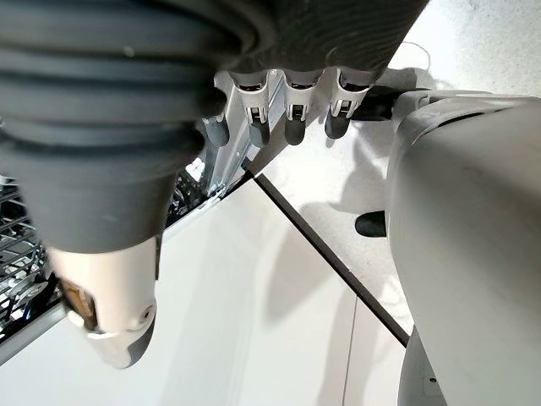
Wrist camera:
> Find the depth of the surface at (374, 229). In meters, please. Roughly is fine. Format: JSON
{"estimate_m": 0.65}
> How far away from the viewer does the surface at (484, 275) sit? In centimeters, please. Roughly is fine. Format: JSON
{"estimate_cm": 8}
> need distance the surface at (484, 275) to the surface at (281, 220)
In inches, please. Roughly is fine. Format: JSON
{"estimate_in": 21}
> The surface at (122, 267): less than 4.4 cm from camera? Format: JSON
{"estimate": false}
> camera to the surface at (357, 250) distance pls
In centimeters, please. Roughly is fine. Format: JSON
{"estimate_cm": 71}
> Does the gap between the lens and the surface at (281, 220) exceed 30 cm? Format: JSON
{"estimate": true}
